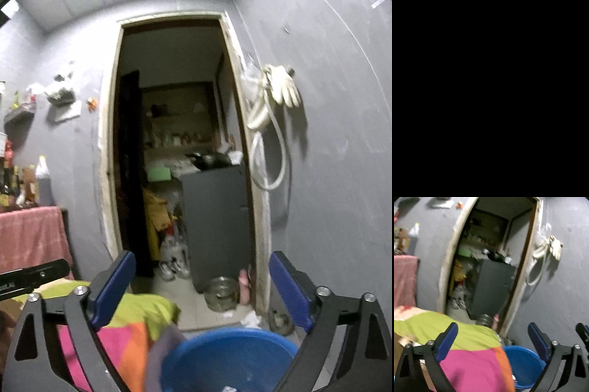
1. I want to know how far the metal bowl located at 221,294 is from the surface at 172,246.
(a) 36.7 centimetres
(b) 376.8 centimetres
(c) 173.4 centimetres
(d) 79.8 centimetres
d
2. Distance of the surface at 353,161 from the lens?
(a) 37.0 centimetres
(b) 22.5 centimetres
a
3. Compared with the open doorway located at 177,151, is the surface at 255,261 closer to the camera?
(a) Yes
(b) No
a
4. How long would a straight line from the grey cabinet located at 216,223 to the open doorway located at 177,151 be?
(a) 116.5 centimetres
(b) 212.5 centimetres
a
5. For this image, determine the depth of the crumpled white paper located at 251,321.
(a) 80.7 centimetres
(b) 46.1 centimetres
a
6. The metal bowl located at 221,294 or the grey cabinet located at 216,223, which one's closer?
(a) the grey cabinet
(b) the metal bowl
b
